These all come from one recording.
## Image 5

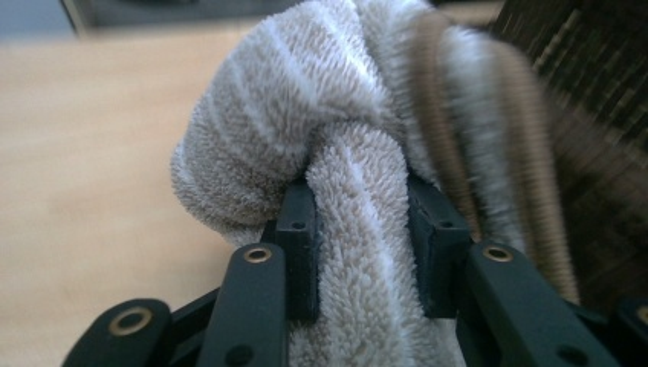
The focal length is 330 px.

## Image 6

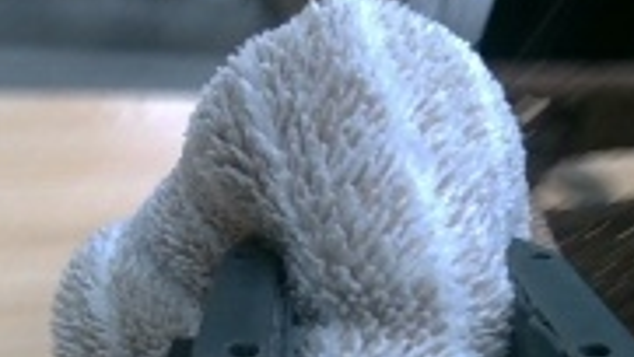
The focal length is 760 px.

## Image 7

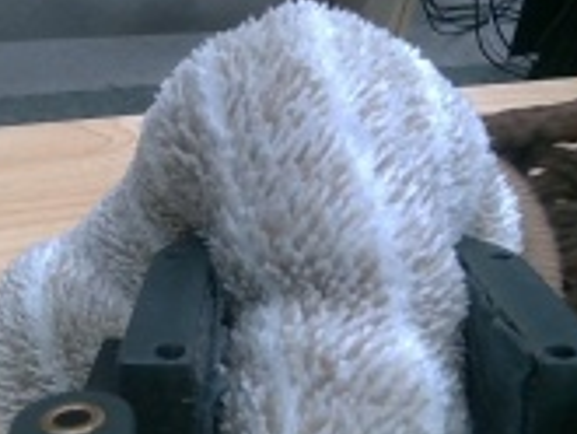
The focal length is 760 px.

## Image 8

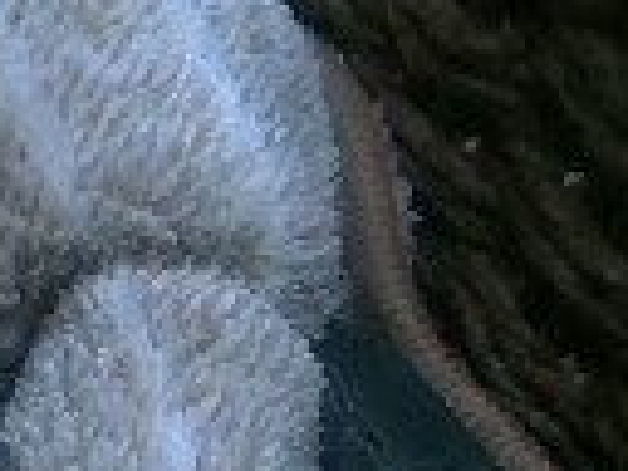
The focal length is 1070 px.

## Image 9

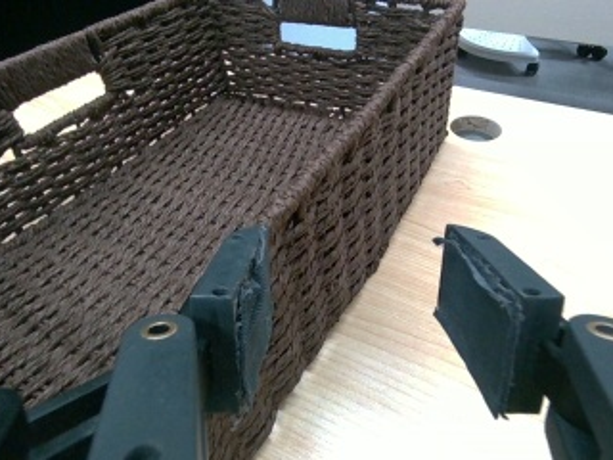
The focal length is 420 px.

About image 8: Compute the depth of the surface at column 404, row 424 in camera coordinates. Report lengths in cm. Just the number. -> 8.8
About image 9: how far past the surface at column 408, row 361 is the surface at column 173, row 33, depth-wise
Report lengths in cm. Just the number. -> 8.9
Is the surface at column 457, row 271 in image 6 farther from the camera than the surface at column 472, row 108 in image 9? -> Nope.
